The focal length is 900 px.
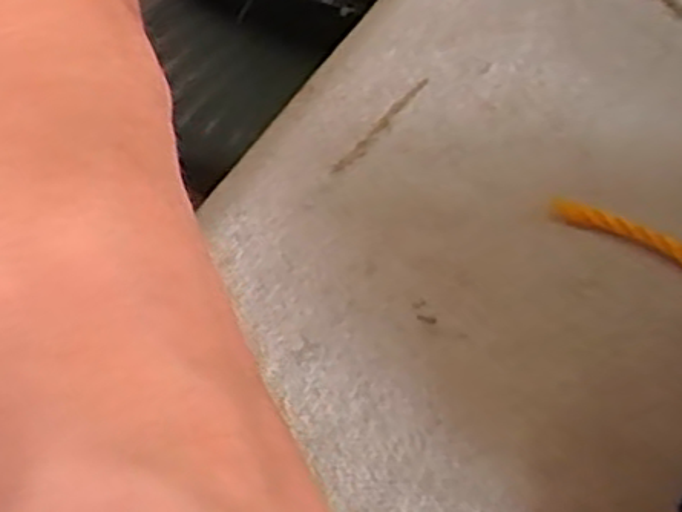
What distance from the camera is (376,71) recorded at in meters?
0.239

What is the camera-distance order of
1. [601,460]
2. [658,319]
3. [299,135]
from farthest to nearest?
[299,135]
[658,319]
[601,460]

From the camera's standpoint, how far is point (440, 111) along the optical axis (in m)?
0.230

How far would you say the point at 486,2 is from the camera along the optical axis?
0.851 ft

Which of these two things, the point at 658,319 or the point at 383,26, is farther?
the point at 383,26

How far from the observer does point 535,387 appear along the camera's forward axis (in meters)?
0.180

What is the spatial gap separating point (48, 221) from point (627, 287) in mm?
136

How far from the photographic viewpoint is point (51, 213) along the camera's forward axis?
101 millimetres

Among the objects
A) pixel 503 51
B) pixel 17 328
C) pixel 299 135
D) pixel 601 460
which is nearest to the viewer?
pixel 17 328

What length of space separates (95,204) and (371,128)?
0.126 m

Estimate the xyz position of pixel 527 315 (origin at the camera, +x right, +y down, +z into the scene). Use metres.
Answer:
(0.039, 0.012, 0.190)

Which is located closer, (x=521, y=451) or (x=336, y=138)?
(x=521, y=451)

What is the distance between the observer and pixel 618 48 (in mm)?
244

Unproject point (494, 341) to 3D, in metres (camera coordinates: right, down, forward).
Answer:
(0.032, 0.018, 0.186)

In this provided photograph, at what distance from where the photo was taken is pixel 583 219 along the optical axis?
20.5cm

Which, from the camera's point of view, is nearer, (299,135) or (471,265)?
(471,265)

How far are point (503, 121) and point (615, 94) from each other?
31mm

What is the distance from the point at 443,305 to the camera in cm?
18.8

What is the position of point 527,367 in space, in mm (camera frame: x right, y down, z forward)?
(38, 23, 183)

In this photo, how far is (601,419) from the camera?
0.175 m

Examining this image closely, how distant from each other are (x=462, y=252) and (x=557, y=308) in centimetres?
2.4

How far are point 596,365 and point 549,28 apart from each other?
0.106 meters
